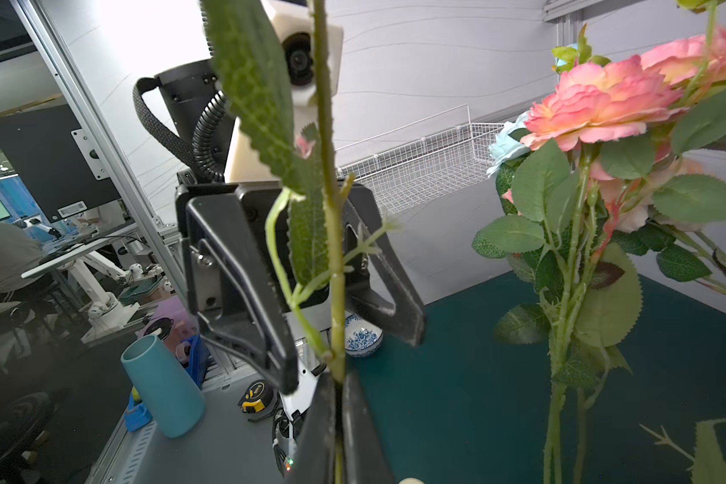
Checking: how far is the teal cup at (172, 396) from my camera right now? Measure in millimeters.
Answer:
Maybe 619 mm.
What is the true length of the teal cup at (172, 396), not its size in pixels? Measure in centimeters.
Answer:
I'd say 22.1 cm.
